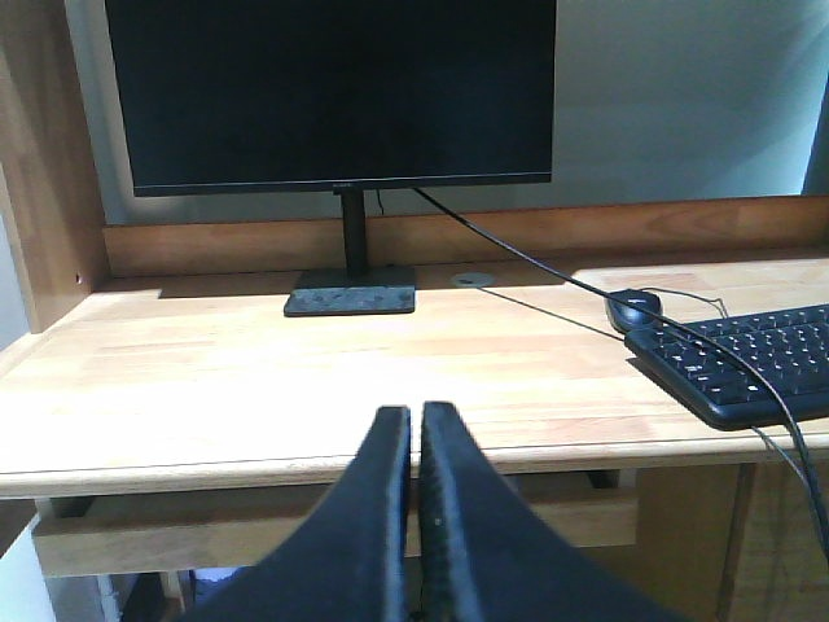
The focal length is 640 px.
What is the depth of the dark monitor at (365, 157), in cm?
80.1
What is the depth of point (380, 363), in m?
0.689
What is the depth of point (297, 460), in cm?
53.1
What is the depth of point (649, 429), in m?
0.558
